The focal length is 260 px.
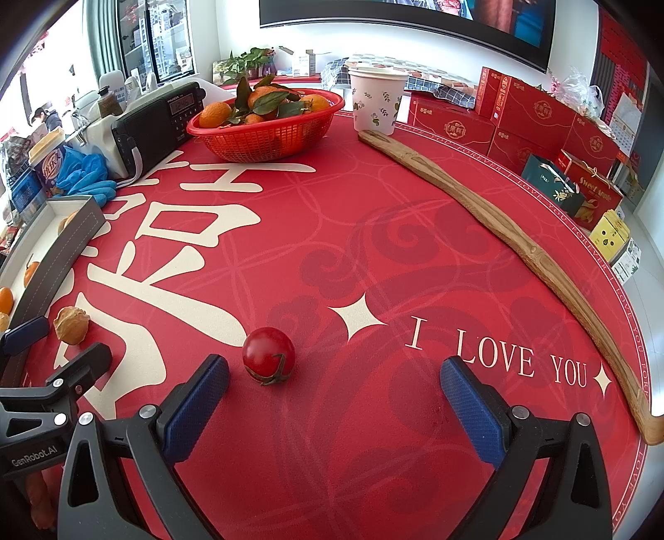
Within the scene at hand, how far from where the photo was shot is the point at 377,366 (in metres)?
0.116

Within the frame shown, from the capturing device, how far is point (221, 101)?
321 millimetres

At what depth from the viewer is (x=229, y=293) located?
139mm

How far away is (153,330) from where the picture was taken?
0.123 meters

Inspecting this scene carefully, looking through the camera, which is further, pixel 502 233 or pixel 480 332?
pixel 502 233

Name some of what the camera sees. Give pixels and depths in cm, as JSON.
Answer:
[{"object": "cherry tomato", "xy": [269, 354], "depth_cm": 9.9}]

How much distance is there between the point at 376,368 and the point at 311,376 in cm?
3.1

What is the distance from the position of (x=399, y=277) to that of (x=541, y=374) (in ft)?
0.357

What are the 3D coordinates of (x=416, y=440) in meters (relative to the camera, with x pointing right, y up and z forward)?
(0.036, -0.069, 0.094)

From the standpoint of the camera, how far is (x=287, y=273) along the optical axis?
14.8 centimetres

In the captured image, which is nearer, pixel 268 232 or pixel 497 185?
pixel 268 232

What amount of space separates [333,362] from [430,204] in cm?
14.9

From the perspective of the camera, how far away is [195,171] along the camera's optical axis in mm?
231

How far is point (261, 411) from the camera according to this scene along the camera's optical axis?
102mm

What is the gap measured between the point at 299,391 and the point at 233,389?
32 millimetres

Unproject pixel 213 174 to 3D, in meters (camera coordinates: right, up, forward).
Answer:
(-0.123, 0.111, 0.222)

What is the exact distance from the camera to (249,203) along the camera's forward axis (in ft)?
0.620

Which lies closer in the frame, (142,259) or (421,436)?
(421,436)
